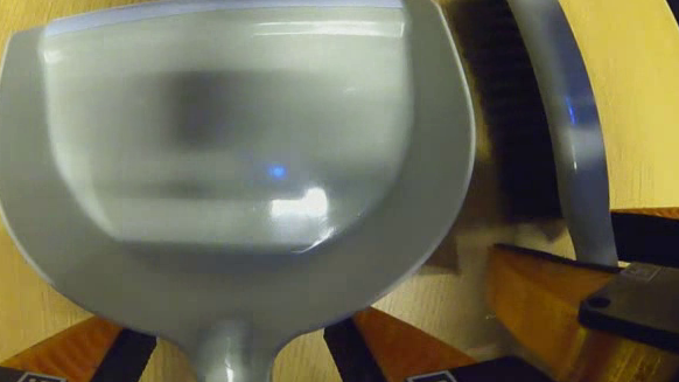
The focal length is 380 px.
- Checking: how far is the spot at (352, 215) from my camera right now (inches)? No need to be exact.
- 6 inches
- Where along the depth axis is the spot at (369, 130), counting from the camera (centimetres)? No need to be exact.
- 15 centimetres
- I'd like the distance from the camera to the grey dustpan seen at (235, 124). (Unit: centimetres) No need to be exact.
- 14 centimetres
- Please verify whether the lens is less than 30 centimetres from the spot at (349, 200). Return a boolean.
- true
